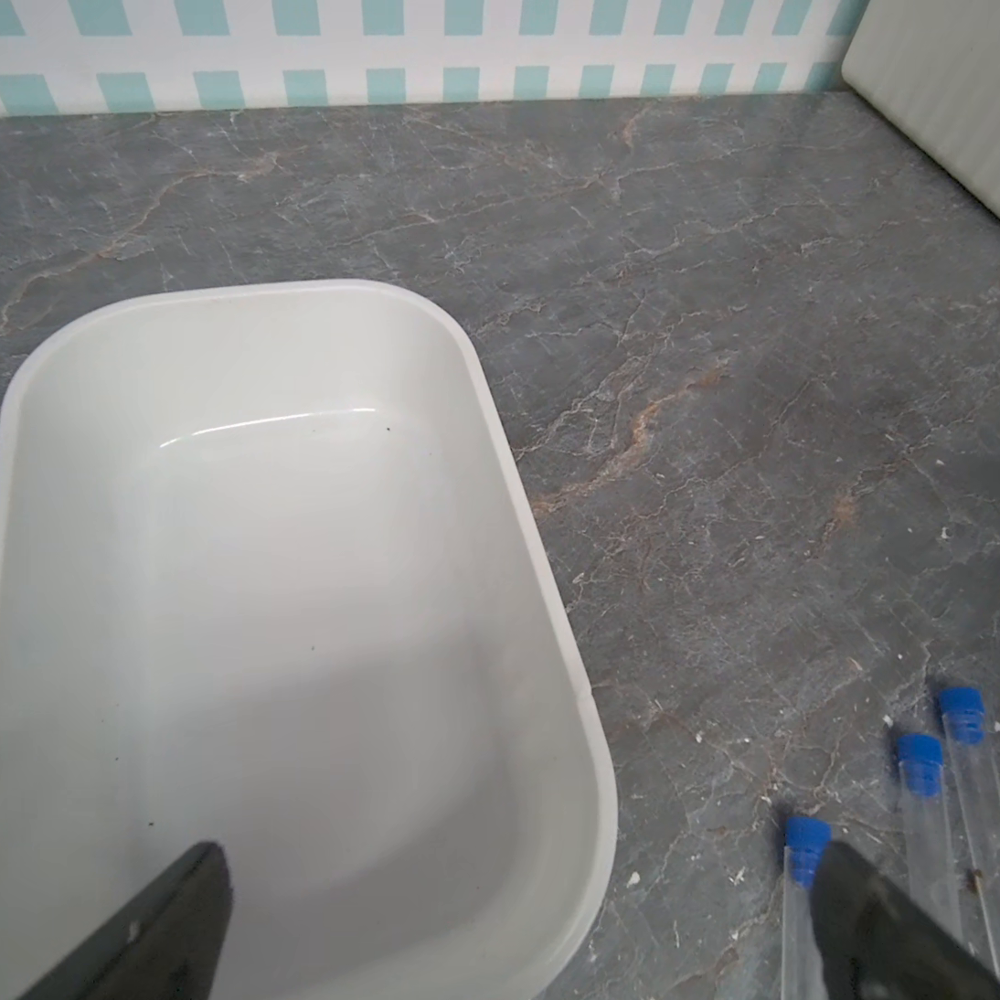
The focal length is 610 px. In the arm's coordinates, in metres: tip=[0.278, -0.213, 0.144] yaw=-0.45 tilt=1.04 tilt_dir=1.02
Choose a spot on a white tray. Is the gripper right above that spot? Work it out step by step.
White tray: at (282, 295)
Going straight down, the gripper lands at: (451, 917)
Gap right in the picture ≈ -0.081 m
Gap up in the picture ≈ 0.197 m
Picture right, in the arm's axes = (cos(yaw), sin(yaw)) = (cos(-0.45), sin(-0.45)) = (0.900, -0.435)
Picture up, in the arm's axes = (-sin(yaw), cos(yaw)) = (0.435, 0.900)
Move = gap right · picture right + gap up · picture up = -0.081 · (0.900, -0.435) + 0.197 · (0.435, 0.900) = (0.013, 0.213) m
Goal = tip + move = (0.278, -0.213) + (0.013, 0.213) = (0.291, 0.000) m
Distance to move = √(0.013² + 0.213²) = 0.213 m
Lined up (within 0.02 m)? 0.213 ≥ 0.02, so no
